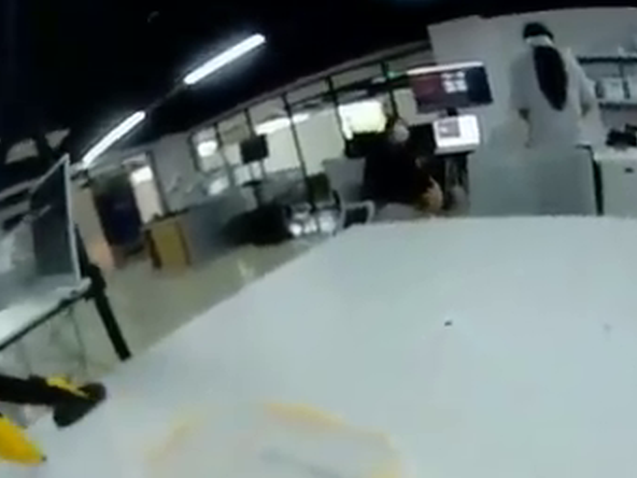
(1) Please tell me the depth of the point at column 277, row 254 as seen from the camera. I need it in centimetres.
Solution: approximately 421.4 cm
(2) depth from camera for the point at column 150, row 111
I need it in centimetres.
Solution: approximately 507.5 cm
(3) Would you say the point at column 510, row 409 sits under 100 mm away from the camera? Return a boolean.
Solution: false
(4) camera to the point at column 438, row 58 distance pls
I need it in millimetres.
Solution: approximately 4965 mm
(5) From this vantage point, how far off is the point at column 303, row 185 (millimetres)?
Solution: approximately 5317 mm
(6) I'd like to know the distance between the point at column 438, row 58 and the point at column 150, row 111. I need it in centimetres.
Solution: approximately 400.0 cm
